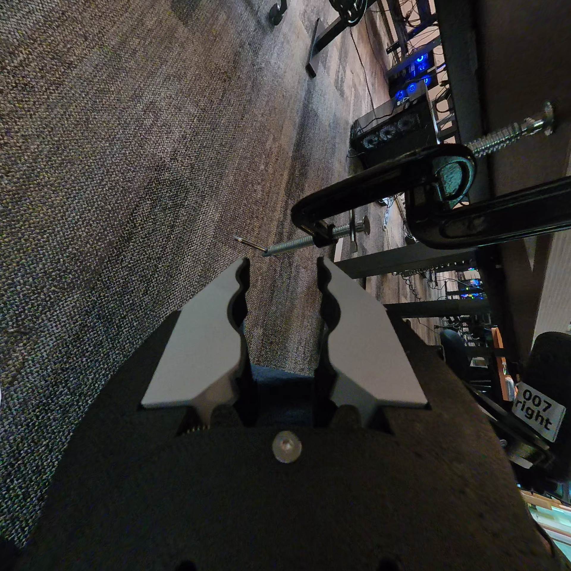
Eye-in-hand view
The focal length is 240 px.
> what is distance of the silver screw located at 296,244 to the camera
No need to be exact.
Depth: 11 in.
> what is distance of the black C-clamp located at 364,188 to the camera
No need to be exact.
Depth: 7 in.
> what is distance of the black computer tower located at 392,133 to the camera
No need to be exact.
Depth: 66 in.
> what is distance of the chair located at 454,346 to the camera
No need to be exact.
Depth: 56 in.
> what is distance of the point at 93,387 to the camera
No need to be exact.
Depth: 19 in.
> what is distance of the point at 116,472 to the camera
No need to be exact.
Depth: 2 in.
